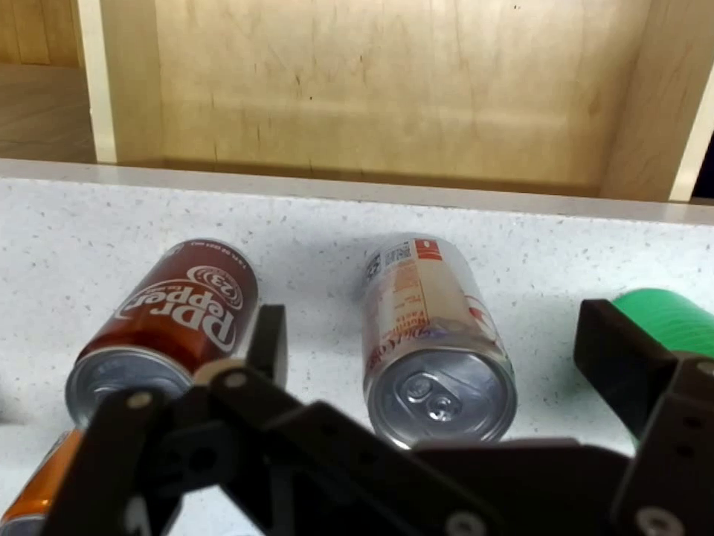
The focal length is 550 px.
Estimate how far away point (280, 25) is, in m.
0.39
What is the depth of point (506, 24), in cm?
37.9
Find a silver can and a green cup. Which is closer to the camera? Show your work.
Silver can: pixel (433, 328), depth ≈ 20.6 cm
Green cup: pixel (709, 336), depth ≈ 24.6 cm
Comparison: 20.6 < 24.6
Answer: silver can
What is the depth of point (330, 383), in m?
0.33
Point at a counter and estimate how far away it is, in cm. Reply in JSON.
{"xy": [303, 245], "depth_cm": 28.9}
